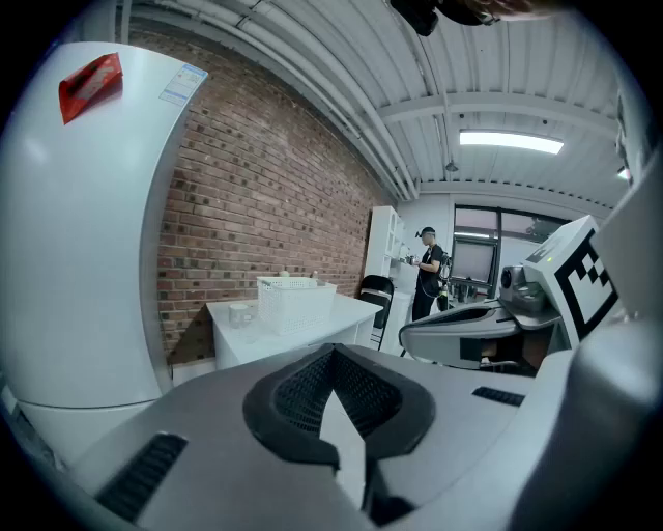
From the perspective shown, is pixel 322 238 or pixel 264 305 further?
pixel 322 238

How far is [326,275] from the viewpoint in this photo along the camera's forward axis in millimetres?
1602

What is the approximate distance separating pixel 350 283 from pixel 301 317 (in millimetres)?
1368

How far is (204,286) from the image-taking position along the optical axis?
762 millimetres

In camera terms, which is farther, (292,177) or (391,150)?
(391,150)

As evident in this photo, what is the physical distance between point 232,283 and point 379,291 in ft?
5.31

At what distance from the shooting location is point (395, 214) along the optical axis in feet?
6.82

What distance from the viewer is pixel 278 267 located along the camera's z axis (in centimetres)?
114.9

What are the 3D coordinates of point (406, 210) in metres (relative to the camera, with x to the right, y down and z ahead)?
(1.546, -1.208, 2.916)

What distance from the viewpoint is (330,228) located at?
1543mm

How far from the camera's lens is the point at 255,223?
956mm

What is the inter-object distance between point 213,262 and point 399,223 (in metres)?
2.38

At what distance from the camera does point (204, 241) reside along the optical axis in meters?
0.73

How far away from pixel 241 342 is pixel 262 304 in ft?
0.71

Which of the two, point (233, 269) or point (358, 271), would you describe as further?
point (358, 271)

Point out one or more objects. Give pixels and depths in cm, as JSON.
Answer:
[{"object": "basket", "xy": [294, 304], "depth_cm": 62.9}]

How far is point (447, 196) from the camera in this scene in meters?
2.50

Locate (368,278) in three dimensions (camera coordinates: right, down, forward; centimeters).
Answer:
(49.3, 12.7, 203.8)
